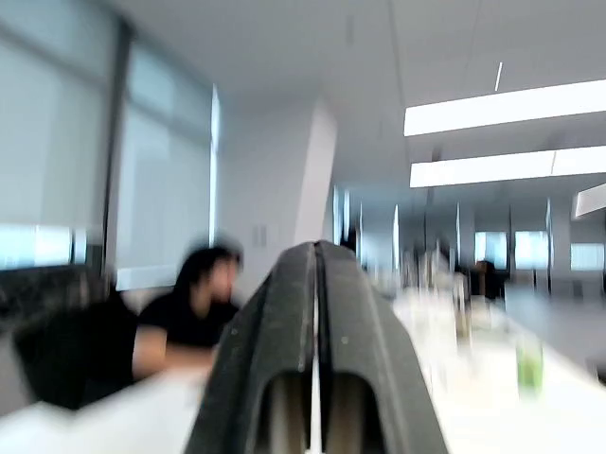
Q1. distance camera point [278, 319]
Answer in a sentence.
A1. The z-distance from the camera to point [278, 319] is 6.3 cm.

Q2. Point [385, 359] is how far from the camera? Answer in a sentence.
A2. The camera's distance to point [385, 359] comes out to 5.9 cm.

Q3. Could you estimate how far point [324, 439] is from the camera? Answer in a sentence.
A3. Point [324, 439] sits 6.0 cm from the camera.

